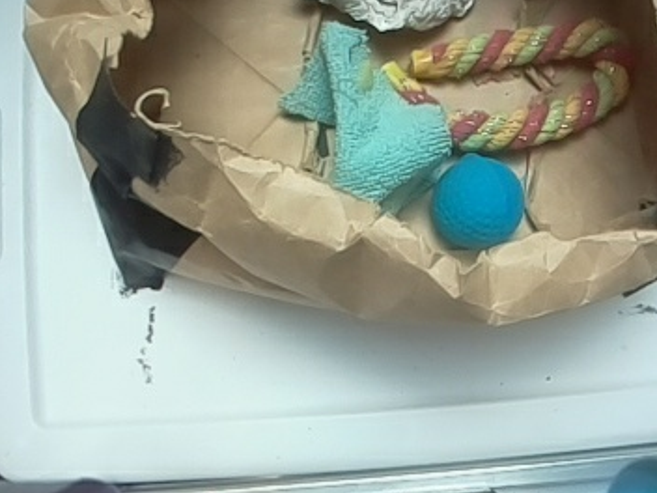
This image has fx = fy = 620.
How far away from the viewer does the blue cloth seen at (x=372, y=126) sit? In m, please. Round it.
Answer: 0.26 meters
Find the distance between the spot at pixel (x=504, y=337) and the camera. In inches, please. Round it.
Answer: 12 inches
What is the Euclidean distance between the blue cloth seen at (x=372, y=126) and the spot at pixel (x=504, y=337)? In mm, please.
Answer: 119 millimeters
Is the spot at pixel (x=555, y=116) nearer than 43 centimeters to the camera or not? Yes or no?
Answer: yes
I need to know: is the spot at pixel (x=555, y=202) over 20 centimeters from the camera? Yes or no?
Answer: yes
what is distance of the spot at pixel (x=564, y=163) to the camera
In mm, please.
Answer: 292 millimeters
